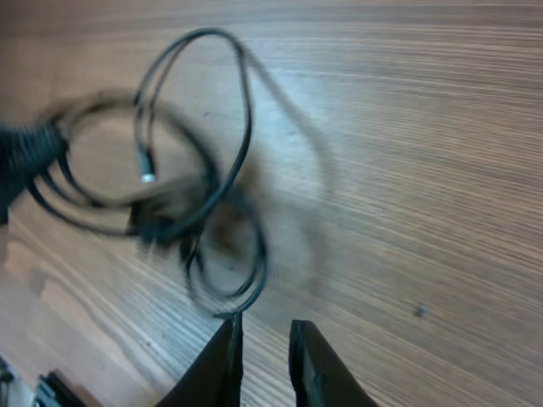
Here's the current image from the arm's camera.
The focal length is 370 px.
what depth is pixel (291, 228) at
Measure in centimetres.
32.8

Now determine: pixel (29, 303) or pixel (434, 93), which is farther from the camera?
pixel (29, 303)

Is pixel (127, 214) or is pixel (70, 28) the farther one from the camera?
pixel (70, 28)

Figure out whether pixel (306, 19) or pixel (403, 178) is nearer the camera.
pixel (403, 178)

Pixel (29, 303) is how far from pixel (306, 19), in centimetres?
55.9

Say how far pixel (403, 178) is from pixel (127, 214). Measure in centimetres.
32.2

